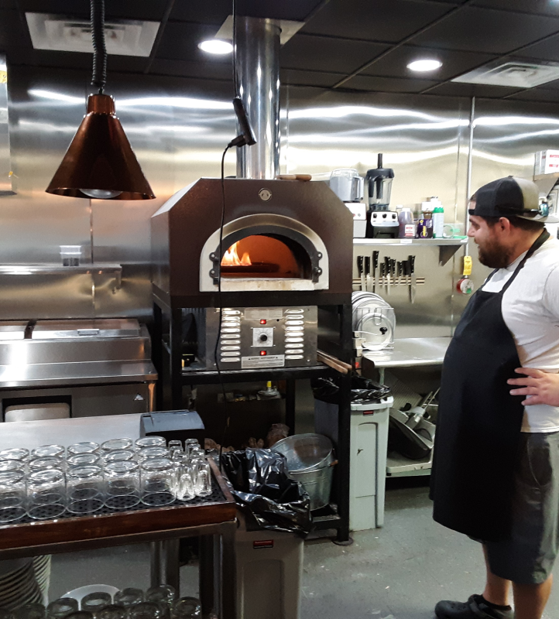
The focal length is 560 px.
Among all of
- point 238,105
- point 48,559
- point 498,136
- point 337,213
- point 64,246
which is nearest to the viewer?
point 238,105

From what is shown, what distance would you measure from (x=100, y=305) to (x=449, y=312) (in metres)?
2.55

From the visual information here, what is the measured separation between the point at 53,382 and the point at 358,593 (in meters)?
1.79

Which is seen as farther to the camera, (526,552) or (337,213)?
(337,213)

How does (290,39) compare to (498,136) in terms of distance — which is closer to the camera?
(290,39)

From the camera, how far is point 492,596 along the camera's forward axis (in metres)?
2.23

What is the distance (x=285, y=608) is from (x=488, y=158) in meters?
3.55

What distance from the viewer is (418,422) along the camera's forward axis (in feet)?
12.4

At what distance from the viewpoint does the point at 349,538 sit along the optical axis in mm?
2977

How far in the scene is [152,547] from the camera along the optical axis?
73.5 inches

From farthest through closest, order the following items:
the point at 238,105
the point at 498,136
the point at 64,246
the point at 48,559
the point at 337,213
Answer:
the point at 498,136, the point at 64,246, the point at 337,213, the point at 48,559, the point at 238,105

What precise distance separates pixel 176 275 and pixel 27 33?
155cm

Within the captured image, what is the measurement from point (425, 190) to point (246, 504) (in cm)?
295

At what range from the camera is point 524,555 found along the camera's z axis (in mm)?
1957

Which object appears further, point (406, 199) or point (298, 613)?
point (406, 199)

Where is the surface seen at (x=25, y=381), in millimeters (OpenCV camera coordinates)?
(-1285, 362, 2844)

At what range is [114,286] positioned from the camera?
3682 millimetres

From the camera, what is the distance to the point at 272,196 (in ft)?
8.48

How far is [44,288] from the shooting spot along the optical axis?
3.56m

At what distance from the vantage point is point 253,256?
3.21 meters

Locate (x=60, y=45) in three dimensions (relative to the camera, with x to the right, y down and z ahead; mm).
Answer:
(-1174, -1414, 3010)

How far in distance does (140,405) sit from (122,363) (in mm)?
274

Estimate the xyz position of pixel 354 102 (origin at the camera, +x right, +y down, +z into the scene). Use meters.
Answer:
(0.53, -1.48, 4.02)
